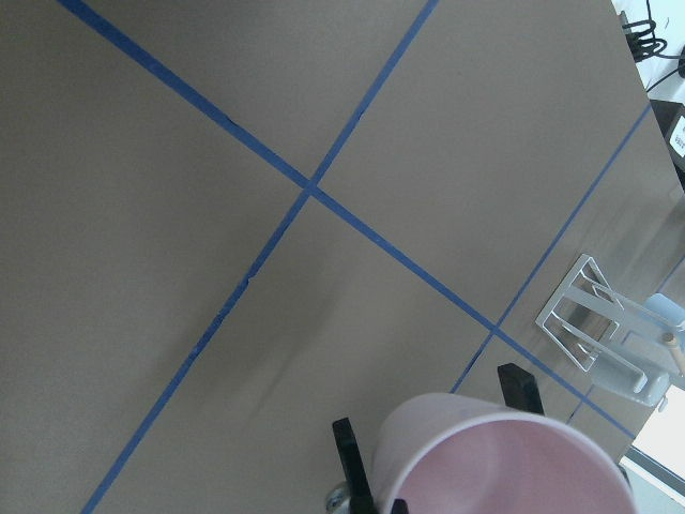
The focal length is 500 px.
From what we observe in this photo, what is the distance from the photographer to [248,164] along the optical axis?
0.424m

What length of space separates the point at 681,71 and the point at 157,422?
1044 mm

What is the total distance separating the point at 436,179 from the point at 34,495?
485 mm

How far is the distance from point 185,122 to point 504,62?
351 mm

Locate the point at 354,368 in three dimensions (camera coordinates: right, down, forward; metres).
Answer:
(0.014, 0.128, 0.586)

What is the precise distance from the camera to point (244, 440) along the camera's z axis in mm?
534

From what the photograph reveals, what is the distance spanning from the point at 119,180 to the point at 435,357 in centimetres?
45.1

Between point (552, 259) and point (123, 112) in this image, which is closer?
point (123, 112)

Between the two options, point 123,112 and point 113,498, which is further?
point 113,498

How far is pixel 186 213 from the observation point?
16.12 inches

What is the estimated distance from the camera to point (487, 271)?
0.656 metres

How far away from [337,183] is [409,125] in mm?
96

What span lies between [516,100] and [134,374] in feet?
1.616

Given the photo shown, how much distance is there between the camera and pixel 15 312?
0.366m

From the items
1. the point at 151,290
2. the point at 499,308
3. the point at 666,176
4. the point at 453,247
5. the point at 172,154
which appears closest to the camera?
the point at 172,154

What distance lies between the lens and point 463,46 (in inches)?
19.72

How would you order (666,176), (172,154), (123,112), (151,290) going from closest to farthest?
(123,112)
(172,154)
(151,290)
(666,176)

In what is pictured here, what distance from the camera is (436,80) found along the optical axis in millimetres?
497

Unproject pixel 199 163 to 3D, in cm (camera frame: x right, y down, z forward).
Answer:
(-11.5, -7.8, 40.1)

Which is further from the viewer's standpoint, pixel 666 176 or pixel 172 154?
pixel 666 176

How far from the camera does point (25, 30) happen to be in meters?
0.311

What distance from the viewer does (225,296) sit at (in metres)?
0.457

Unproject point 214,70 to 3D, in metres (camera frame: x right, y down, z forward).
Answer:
(-0.098, -0.145, 0.381)
